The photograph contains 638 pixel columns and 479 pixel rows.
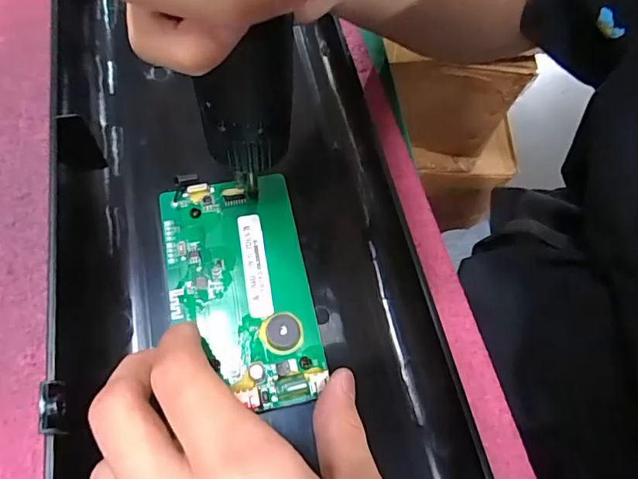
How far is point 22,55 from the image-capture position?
0.273 m

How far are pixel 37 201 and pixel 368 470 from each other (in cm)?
19.6

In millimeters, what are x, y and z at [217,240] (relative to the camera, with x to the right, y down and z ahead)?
(-47, 1, 225)

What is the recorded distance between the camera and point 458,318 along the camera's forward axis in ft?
0.726

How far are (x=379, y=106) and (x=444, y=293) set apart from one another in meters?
0.113

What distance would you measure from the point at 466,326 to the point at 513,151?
76.1 cm

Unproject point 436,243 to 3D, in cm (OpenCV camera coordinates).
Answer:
(5.7, 0.2, 23.6)

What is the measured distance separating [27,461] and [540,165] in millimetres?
888

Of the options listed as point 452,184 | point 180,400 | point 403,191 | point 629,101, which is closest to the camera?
point 180,400

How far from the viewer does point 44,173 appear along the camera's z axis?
244mm

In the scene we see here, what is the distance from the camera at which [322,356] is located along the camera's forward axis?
203mm

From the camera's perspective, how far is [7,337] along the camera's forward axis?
0.207 metres

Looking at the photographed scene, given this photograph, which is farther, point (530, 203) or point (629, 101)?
point (530, 203)

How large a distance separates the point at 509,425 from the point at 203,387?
0.131 meters

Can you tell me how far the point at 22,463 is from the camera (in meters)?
0.187

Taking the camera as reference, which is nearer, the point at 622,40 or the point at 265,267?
the point at 265,267

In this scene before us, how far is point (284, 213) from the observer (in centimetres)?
23.1

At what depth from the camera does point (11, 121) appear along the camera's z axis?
25.6cm

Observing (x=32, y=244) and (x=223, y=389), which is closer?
(x=223, y=389)

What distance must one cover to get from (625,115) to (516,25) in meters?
0.088

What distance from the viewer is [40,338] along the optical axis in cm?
20.8

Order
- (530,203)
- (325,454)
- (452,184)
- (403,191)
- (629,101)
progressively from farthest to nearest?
(452,184) > (530,203) > (629,101) > (403,191) > (325,454)

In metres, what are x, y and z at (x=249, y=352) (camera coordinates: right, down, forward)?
(-0.029, 0.047, 0.203)
